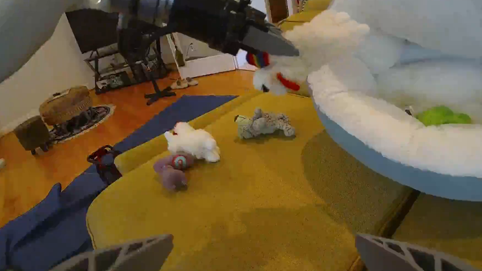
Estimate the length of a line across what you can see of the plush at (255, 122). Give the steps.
Real size ≈ 12.1 cm
Opposite edges: (237, 123), (289, 121)
Size in the image = √((289 − 237)² + (123 − 121)²) = 52 px
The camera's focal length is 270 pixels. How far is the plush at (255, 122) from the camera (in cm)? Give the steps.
Distance = focal length × real size / size in the image = 270 × 12.1 / 52 = 62.8 cm
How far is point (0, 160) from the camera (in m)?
2.62
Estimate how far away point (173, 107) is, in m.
2.76
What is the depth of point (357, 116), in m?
0.39
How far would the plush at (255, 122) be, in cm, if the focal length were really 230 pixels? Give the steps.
Distance = focal length × real size / size in the image = 230 × 12.1 / 52 = 53.5 cm
